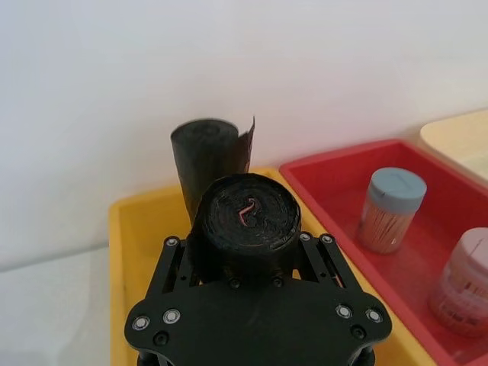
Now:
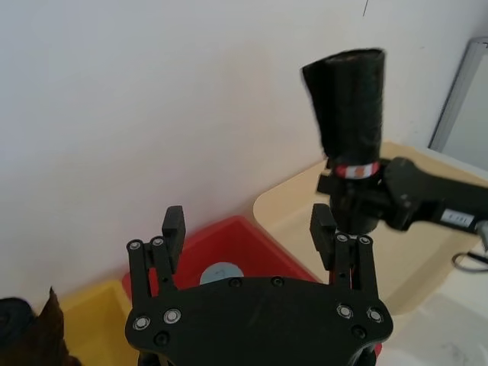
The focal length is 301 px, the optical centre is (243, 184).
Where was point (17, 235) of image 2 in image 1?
[216, 78]
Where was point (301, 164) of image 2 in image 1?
[478, 98]
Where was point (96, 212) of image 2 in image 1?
[280, 78]
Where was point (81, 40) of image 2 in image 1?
out of view
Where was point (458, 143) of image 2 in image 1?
out of view
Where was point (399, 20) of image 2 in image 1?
out of view
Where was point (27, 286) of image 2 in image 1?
hidden
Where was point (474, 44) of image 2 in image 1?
out of view
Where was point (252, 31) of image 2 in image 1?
out of view
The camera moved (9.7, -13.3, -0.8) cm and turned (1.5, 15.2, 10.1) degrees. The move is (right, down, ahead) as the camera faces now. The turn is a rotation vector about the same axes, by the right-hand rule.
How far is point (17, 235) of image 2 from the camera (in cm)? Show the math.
Same point in image 1: (216, 78)
Lens distortion: small
Without the rotation = (216, 78) rotated by (-1.5, -15.2, -10.1) degrees = (113, 94)
Shift in y = 94 - 235 = -141 px
Pixels from centre = 94 - 184 = -90 px
Depth = (focal length * move down - pixels from centre * move ahead) / shift = (301 * (-13.3) - (-90) * (-0.8)) / (-141) = (-4003.3 - 72) / (-141) = -4075.3 / (-141) = 28.9 cm
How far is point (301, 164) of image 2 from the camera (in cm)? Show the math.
Same point in image 1: (478, 98)
Lens distortion: small
Without the rotation = (478, 98) rotated by (-1.5, -15.2, -10.1) degrees = (354, 90)
Shift in y = 90 - 164 = -74 px
Pixels from centre = 90 - 184 = -94 px
Depth = (focal length * move down - pixels from centre * move ahead) / shift = (301 * (-13.3) - (-94) * (-0.8)) / (-74) = (-4003.3 - 75.2) / (-74) = -4078.5 / (-74) = 55.1 cm
